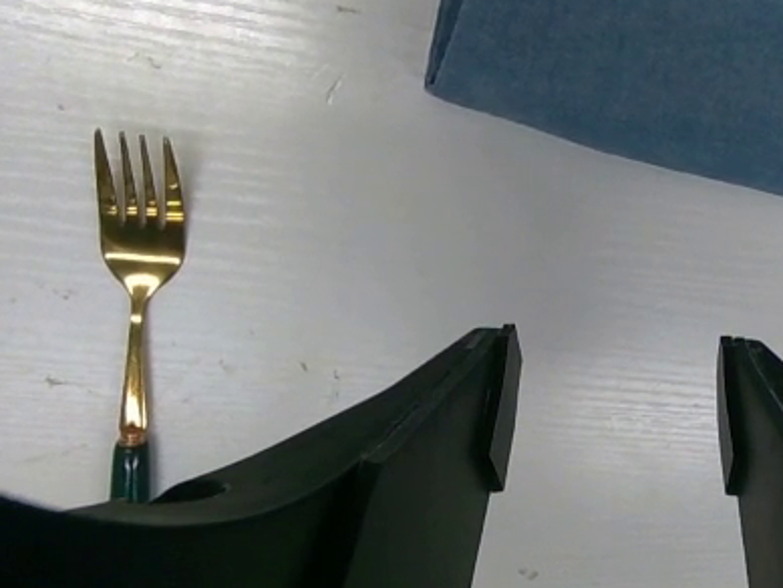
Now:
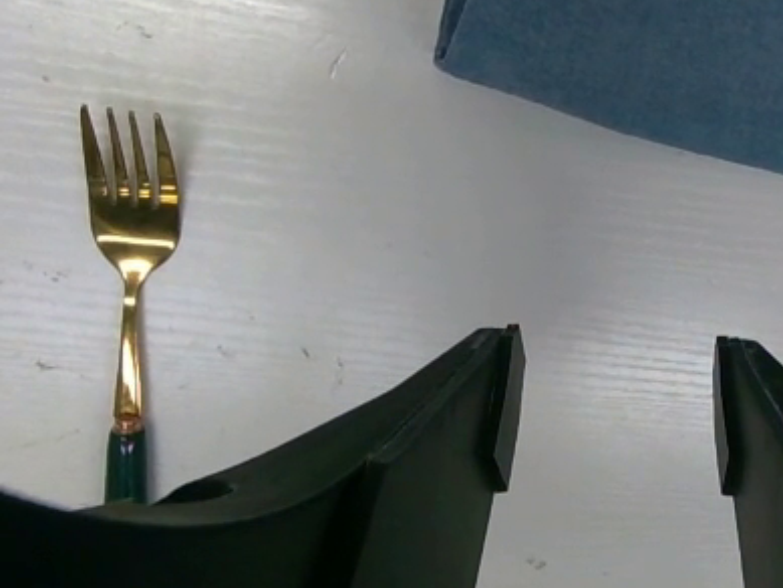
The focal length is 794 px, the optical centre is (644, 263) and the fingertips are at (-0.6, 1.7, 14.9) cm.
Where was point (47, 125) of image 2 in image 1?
[62, 151]
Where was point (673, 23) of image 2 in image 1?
[647, 48]
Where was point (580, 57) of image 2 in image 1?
[562, 80]
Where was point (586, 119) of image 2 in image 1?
[569, 139]
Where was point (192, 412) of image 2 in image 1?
[194, 426]
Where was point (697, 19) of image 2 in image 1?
[670, 44]
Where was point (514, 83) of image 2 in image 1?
[500, 105]
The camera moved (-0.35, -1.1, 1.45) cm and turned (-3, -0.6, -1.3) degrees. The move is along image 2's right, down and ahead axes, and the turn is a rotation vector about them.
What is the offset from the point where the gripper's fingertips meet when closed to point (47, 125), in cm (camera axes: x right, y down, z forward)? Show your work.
Same point in image 1: (62, 151)
Lens distortion: small
With the camera's turn undone = (62, 151) rotated by (3, 0.6, 1.3) degrees = (73, 96)
Parallax in y = 96 - 125 = -29 px
Pixels from centre = 96 - 263 = -167 px
Depth = (focal length * move down - pixels from centre * move ahead) / parallax = (794 * (-1.1) - (-167) * 1.45) / (-29) = (-873.4 - (-242.15)) / (-29) = -631.25 / (-29) = 21.8 cm
Right of the camera ≈ -16.6 cm
Down from the camera ≈ -3.8 cm
Offset = (right, down, depth) - fingertips = (-16.6, -3.8, 21.8) - (-0.6, 1.7, 14.9) = (-16.0, -5.5, 6.9) cm
Between the fingers? no
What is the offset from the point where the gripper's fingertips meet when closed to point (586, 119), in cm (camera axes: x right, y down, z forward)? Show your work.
Same point in image 1: (569, 139)
Lens distortion: small
With the camera's turn undone = (569, 139) rotated by (3, 0.6, 1.3) degrees = (580, 95)
Parallax in y = 95 - 119 = -24 px
Pixels from centre = 95 - 263 = -168 px
Depth = (focal length * move down - pixels from centre * move ahead) / parallax = (794 * (-1.1) - (-168) * 1.45) / (-24) = (-873.4 - (-243.6)) / (-24) = -629.8 / (-24) = 26.2 cm
Right of the camera = (x - centre x) * depth / focal length = (586 - 644) * 26.2 / 794 = -1.9 cm
Down from the camera = (y - centre y) * depth / focal length = (119 - 263) * 26.2 / 794 = -4.8 cm
Offset = (right, down, depth) - fingertips = (-1.9, -4.8, 26.2) - (-0.6, 1.7, 14.9) = (-1.3, -6.5, 11.3) cm
Between the fingers? no
